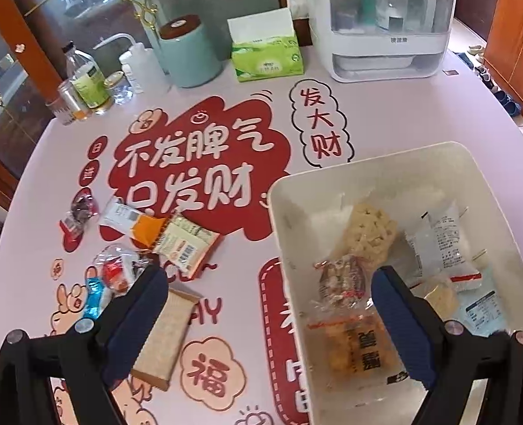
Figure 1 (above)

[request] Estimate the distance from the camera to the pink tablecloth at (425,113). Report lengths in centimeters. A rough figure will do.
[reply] about 39cm
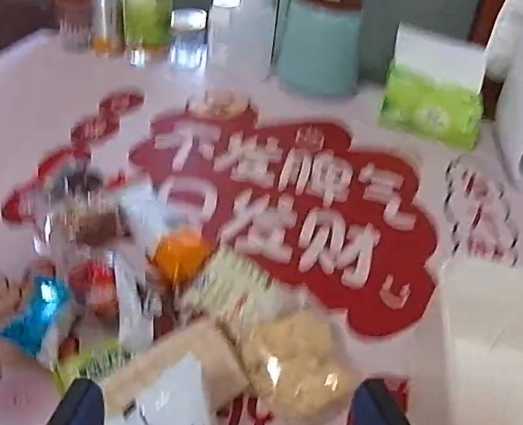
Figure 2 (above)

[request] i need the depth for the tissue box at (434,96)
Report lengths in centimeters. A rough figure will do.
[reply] about 54cm
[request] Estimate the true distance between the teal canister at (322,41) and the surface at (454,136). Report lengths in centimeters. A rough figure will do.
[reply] about 20cm
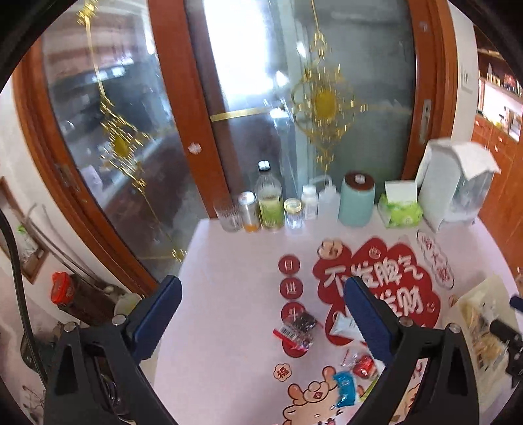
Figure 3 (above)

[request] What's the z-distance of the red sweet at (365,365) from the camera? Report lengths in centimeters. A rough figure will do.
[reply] about 25cm
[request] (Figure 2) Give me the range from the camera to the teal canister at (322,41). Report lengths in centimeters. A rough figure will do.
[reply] about 56cm
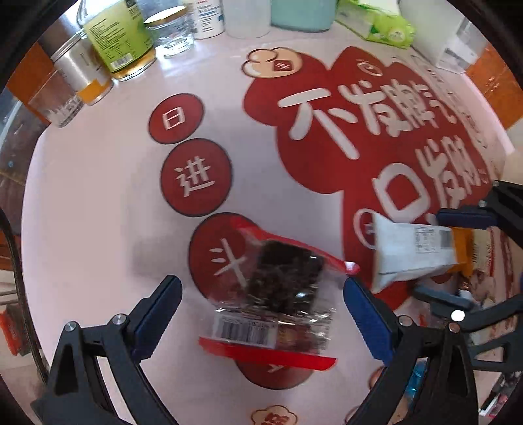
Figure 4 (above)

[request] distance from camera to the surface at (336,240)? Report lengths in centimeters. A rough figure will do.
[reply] about 12cm
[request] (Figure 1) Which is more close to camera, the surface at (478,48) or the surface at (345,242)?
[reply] the surface at (345,242)
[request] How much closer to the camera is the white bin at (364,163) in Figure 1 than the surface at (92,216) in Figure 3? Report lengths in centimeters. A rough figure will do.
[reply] 43cm
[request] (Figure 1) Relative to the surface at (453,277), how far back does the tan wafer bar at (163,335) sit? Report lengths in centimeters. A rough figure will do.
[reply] about 6cm
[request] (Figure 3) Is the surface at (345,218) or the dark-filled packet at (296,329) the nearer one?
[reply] the dark-filled packet at (296,329)
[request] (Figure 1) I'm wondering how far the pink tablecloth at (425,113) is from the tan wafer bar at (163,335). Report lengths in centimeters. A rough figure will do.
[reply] about 52cm
